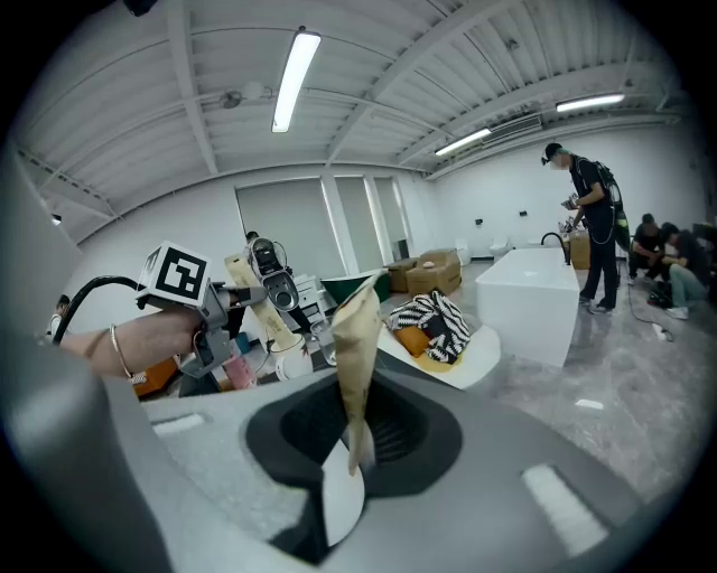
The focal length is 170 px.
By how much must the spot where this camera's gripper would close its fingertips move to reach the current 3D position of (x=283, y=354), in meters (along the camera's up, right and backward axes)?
(-0.084, -0.143, -0.204)

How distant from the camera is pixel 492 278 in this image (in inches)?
45.18

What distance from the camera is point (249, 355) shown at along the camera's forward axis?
218.1cm

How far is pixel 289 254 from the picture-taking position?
2.848 metres

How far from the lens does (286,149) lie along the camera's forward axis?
2229 mm

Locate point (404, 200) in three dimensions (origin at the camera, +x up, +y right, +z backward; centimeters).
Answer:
(213.9, 116.0, -388.7)

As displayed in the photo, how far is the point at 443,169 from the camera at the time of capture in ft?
12.004

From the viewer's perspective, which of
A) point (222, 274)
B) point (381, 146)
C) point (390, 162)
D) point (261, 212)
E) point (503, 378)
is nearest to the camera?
point (503, 378)

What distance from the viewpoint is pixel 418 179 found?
164.48 inches

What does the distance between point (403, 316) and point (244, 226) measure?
2.796 metres

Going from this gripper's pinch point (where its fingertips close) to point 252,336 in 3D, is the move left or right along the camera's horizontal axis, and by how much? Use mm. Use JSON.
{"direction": "left", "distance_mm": 1715}

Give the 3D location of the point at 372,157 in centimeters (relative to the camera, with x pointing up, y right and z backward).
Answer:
(278.6, 30.1, -312.3)

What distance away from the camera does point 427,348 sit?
1.117 meters

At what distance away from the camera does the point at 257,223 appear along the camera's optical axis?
99.30 inches

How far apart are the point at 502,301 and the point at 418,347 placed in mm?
715

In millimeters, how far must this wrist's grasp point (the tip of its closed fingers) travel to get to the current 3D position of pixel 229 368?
317

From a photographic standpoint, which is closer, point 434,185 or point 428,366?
point 428,366

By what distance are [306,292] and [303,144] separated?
2.462 metres

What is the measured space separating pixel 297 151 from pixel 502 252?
15.058 feet

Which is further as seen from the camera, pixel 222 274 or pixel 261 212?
pixel 261 212

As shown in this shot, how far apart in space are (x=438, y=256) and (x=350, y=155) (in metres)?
2.609

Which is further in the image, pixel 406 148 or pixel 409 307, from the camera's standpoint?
pixel 406 148

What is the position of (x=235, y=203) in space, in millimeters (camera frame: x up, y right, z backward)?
(1350, -1984, -2226)

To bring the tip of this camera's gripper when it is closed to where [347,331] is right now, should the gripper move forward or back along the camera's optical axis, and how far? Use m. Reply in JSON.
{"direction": "back", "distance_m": 0.028}

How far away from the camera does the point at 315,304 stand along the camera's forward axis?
2.542 m

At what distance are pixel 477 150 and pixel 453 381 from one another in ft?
15.580

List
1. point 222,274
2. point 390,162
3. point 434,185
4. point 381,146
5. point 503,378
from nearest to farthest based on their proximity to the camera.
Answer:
point 503,378, point 222,274, point 381,146, point 390,162, point 434,185
